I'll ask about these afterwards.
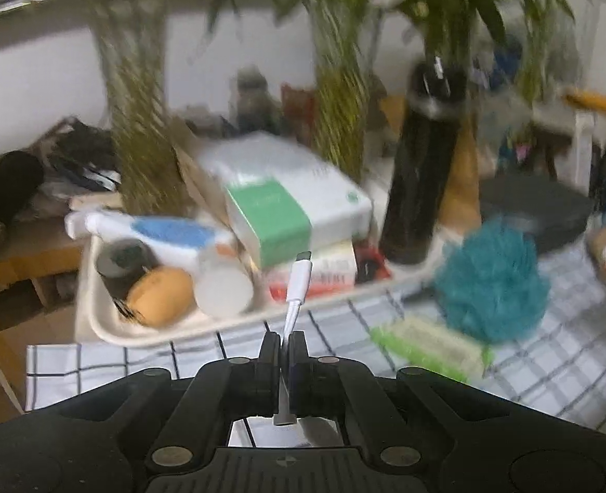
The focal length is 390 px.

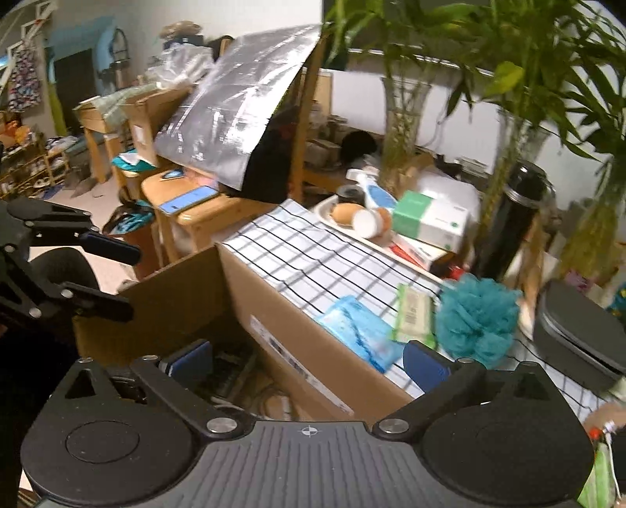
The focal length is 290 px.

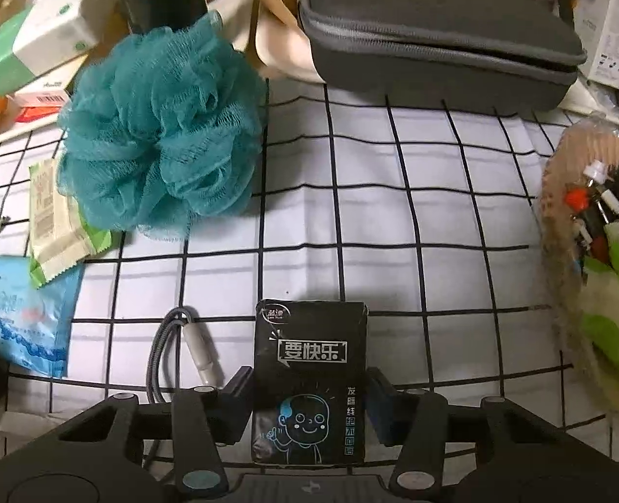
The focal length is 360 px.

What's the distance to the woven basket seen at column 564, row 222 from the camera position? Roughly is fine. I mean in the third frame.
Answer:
About 202 millimetres
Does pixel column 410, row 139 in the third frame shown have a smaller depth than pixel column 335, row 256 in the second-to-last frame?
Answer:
Yes
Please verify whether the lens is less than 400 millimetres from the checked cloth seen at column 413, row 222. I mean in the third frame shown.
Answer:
Yes
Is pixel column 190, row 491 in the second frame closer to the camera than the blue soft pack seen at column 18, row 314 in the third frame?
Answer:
Yes
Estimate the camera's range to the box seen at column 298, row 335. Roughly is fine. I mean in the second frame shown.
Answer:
About 221 millimetres
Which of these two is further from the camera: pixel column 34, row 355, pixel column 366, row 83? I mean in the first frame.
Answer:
Pixel column 366, row 83
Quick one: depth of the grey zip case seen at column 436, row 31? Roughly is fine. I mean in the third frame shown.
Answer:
About 181 millimetres
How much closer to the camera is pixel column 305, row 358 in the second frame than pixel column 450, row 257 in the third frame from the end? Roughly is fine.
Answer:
129 millimetres
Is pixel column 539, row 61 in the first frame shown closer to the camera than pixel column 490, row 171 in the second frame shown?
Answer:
Yes
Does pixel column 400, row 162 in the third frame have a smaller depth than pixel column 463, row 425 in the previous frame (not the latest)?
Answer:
No
